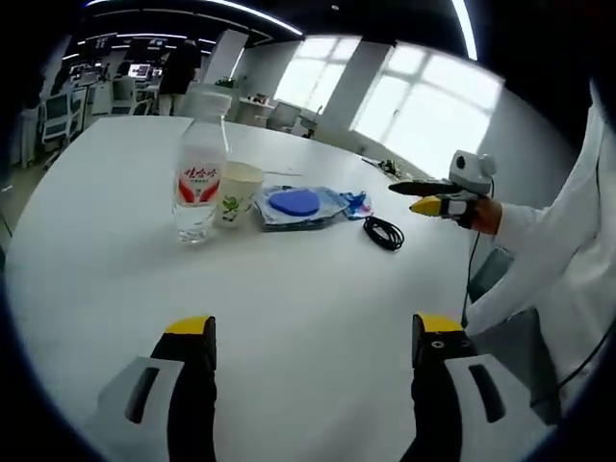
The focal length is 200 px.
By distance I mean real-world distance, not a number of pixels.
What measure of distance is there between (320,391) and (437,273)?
0.44 meters

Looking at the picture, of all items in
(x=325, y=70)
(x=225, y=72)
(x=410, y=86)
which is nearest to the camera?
(x=410, y=86)

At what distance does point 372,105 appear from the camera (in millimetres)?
2465

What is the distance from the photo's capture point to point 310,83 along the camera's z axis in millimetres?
3164

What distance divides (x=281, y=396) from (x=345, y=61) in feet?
12.98

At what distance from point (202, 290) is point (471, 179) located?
0.41 metres

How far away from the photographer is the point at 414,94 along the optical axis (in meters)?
2.01

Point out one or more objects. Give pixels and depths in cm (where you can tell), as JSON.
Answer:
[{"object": "coiled black cable", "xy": [383, 232]}, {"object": "crinkly blue packet", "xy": [298, 204], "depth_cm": 38.5}, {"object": "tall clear plastic bottle", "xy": [199, 178]}, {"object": "paper cup", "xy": [238, 192], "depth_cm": 24.1}]

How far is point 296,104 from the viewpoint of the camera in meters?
3.46

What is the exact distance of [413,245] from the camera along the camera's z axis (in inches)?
20.41

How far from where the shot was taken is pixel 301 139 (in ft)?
3.76

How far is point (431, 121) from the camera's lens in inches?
76.43

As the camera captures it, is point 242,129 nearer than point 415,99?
Yes

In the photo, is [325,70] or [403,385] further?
[325,70]

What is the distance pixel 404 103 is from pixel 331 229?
2675 mm

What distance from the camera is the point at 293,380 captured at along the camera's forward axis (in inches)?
5.75

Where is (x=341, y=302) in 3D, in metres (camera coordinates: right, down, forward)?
(0.035, 0.097, 0.253)

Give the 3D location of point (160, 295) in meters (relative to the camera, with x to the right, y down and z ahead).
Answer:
(-0.153, 0.065, 0.151)
